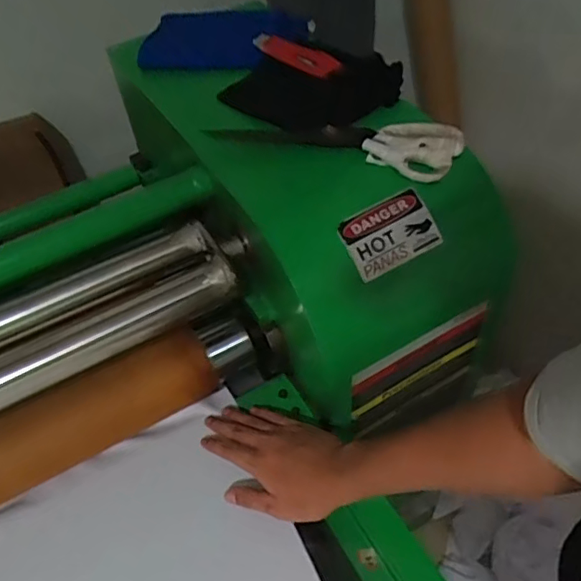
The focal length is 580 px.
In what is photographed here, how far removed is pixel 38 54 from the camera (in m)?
1.42

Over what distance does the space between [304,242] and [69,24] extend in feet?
3.15

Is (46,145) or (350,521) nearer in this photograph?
(350,521)

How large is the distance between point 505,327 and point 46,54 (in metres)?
1.34

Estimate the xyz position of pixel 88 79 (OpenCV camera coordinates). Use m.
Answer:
(-0.510, -0.531, 1.452)

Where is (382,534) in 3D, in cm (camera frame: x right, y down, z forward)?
(9.9, 26.3, 62.0)

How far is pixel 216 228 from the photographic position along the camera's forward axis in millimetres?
695

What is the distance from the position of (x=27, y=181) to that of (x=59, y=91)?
27.3cm

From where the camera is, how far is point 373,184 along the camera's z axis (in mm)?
671

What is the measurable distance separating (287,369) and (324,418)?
3.14 inches

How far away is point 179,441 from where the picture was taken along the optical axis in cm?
69.1

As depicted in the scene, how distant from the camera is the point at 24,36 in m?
1.38

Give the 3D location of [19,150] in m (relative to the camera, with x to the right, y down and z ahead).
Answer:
(-0.638, -0.328, 1.351)

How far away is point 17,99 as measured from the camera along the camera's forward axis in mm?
1510

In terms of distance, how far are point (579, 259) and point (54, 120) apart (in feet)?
4.55

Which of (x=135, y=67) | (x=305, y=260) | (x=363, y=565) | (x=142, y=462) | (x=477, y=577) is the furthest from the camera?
(x=477, y=577)

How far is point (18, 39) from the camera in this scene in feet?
4.55

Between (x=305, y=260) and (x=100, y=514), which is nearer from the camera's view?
(x=100, y=514)

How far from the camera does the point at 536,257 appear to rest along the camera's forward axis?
4.418 feet

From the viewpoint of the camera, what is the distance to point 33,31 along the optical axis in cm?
136.5

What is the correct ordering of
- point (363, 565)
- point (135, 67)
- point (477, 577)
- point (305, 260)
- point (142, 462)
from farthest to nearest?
point (477, 577) → point (135, 67) → point (305, 260) → point (142, 462) → point (363, 565)

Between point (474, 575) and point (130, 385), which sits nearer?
point (130, 385)

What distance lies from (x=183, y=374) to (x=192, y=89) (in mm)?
392
